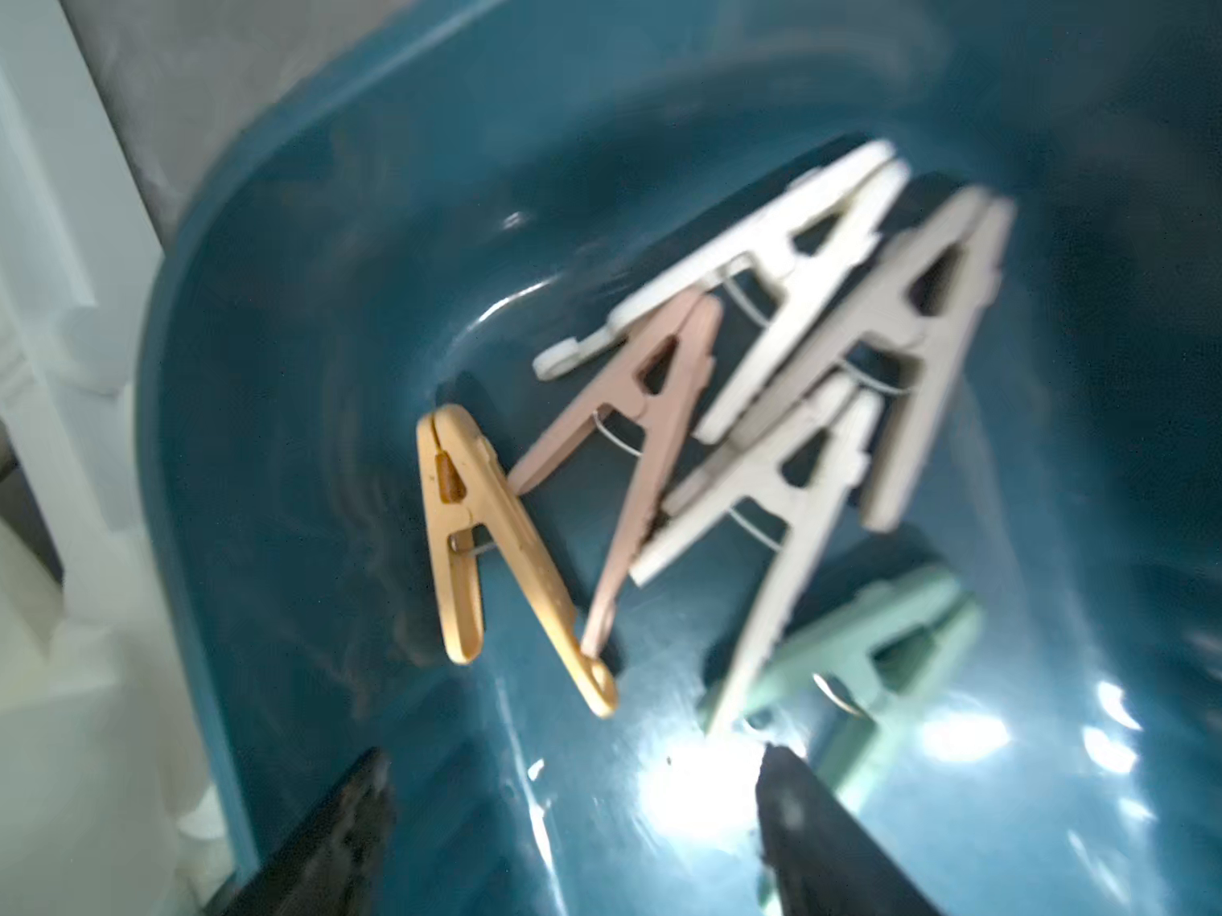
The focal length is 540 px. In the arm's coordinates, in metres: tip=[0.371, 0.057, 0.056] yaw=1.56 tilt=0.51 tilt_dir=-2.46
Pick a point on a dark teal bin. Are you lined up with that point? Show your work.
Dark teal bin: at (267, 335)
Going straight down, the gripper lands at: (611, 695)
Error right in the image ~ -0.057 m
Error up in the image ~ 0.073 m
Image right, in the arm's axes = (cos(yaw), sin(yaw)) = (cos(1.56), sin(1.56)) = (0.011, 1.000)
Image up, in the arm's axes = (-sin(yaw), cos(yaw)) = (-1.000, 0.011)
Move = error right * image right + error up * image up = -0.057 * (0.011, 1.000) + 0.073 * (-1.000, 0.011) = (-0.074, -0.056) m
Target = tip + move = (0.371, 0.057) + (-0.074, -0.056) = (0.297, 0.001) m
Length of the move = sqrt((-0.074)**2 + (-0.056)**2) = 0.093 m
Lined up (within 0.02 m)? 0.093 >= 0.02, so no
